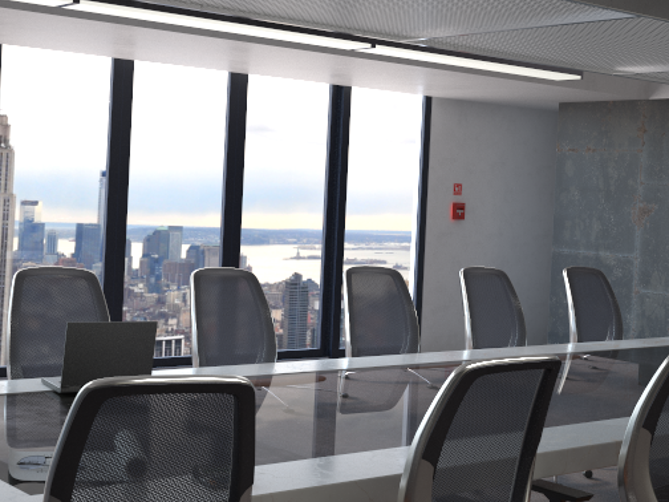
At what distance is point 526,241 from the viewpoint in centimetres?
1256

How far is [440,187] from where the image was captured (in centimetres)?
1167

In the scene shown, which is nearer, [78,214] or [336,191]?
[78,214]

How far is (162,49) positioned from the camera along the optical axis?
330 inches

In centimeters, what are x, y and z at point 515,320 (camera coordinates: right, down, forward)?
(108, 41, 711)

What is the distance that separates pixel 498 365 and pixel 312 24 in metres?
2.55

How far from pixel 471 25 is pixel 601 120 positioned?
20.5 ft

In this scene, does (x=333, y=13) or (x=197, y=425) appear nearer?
(x=197, y=425)

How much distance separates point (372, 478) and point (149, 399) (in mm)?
1066

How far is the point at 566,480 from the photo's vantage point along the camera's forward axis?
6830mm

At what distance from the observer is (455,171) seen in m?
11.8

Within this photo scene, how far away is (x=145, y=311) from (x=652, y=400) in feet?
21.3

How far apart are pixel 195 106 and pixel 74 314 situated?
189 inches

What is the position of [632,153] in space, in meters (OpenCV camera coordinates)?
(2.69, -0.89, 10.80)

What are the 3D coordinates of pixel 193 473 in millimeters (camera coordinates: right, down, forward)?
(-322, 505, 2690)

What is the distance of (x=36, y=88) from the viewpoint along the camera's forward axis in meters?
8.88

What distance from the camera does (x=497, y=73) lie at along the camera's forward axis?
30.7 ft

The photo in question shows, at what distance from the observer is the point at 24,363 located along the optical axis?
16.9 feet

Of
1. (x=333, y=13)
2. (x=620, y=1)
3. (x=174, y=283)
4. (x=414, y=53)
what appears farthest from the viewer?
(x=174, y=283)

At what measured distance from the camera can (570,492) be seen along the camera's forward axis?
3.86 m

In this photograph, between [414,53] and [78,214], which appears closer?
[414,53]

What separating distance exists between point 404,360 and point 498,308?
1.31 metres

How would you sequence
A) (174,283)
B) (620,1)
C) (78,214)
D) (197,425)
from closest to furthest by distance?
(197,425)
(620,1)
(78,214)
(174,283)
